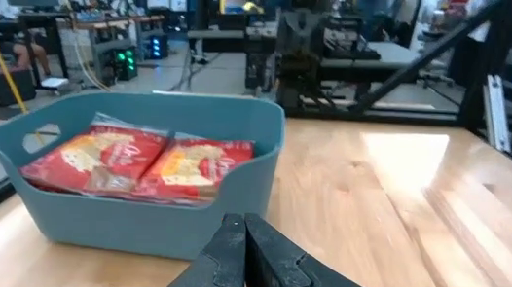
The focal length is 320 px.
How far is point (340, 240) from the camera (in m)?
0.333
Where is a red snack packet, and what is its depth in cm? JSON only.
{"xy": [186, 174], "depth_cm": 30.0}
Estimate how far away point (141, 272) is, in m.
0.292
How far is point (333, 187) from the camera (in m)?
0.430
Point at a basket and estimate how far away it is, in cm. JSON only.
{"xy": [151, 229], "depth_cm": 27.5}
